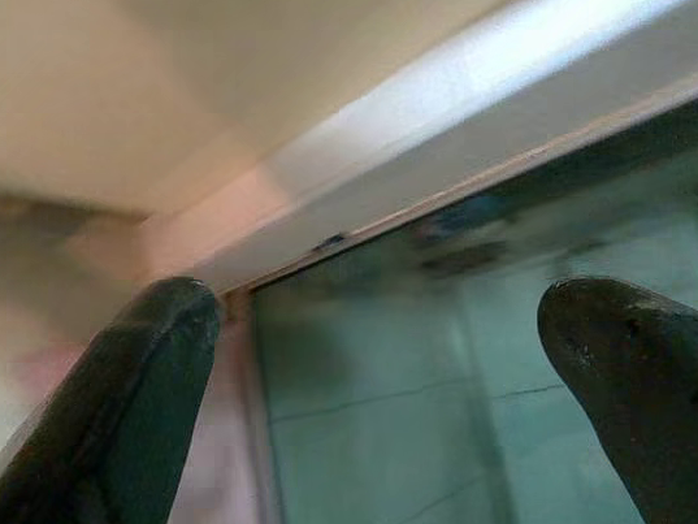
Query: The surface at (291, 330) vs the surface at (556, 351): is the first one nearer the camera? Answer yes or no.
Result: no
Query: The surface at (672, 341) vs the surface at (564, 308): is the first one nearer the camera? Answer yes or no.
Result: yes
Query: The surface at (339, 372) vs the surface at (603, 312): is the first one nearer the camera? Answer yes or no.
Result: no
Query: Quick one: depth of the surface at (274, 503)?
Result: about 81.0 centimetres
